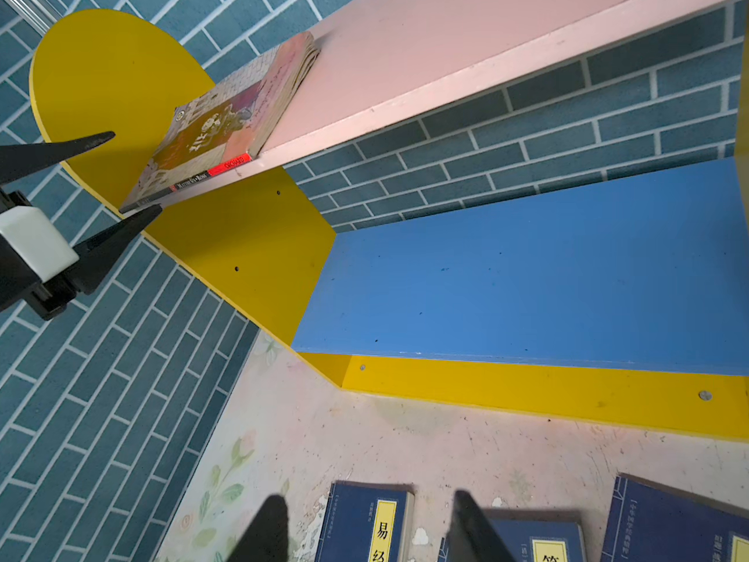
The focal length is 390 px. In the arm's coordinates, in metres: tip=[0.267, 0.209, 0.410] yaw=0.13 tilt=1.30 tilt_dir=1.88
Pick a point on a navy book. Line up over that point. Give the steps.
Navy book: at (690, 560)
Spot straight below the gripper: below the image
Offset right in the image ≈ 0.087 m
Offset up in the image ≈ 0.051 m
Image right, in the arm's axes = (cos(yaw), sin(yaw)) = (cos(0.13), sin(0.13)) = (0.992, 0.130)
Image up, in the arm's axes = (-sin(yaw), cos(yaw)) = (-0.130, 0.992)
Move = offset right * image right + offset up * image up = 0.087 * (0.992, 0.130) + 0.051 * (-0.130, 0.992) = (0.080, 0.062) m
New position = tip + move = (0.267, 0.209) + (0.080, 0.062) = (0.347, 0.271) m
Distance to move = sqrt(0.080^2 + 0.062^2) = 0.101 m
Lined up to begin with (within 0.02 m)? 0.101 >= 0.02, so no
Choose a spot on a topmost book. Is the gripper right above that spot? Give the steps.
Topmost book: at (210, 149)
Spot straight below the gripper: below the image
Offset right in the image ≈ -0.126 m
Offset up in the image ≈ 0.256 m
Image right, in the arm's axes = (cos(yaw), sin(yaw)) = (cos(0.13), sin(0.13)) = (0.992, 0.130)
Image up, in the arm's axes = (-sin(yaw), cos(yaw)) = (-0.130, 0.992)
Move = offset right * image right + offset up * image up = -0.126 * (0.992, 0.130) + 0.256 * (-0.130, 0.992) = (-0.158, 0.238) m
New position = tip + move = (0.267, 0.209) + (-0.158, 0.238) = (0.109, 0.447) m
Distance to move = sqrt((-0.158)^2 + 0.238^2) = 0.286 m
Lined up (within 0.02 m)? 0.286 >= 0.02, so no
